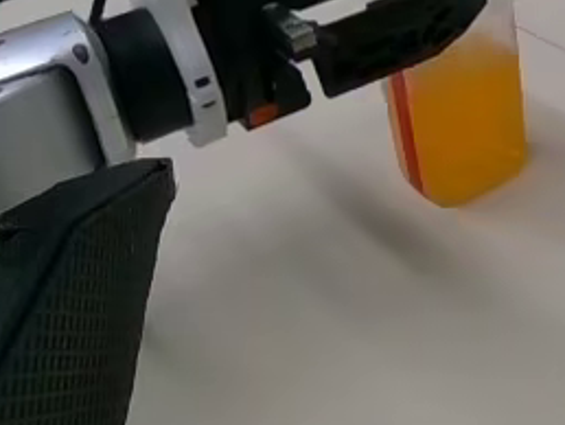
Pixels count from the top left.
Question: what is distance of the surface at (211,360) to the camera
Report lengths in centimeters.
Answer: It's about 33.2cm away.

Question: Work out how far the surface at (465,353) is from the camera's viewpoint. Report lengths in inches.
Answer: 12.0in or so.

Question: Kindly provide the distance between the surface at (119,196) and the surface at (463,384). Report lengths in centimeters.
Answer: They're about 22.9cm apart.

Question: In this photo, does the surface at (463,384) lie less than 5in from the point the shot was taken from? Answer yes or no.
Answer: No

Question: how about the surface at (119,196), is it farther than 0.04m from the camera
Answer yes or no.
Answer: Yes

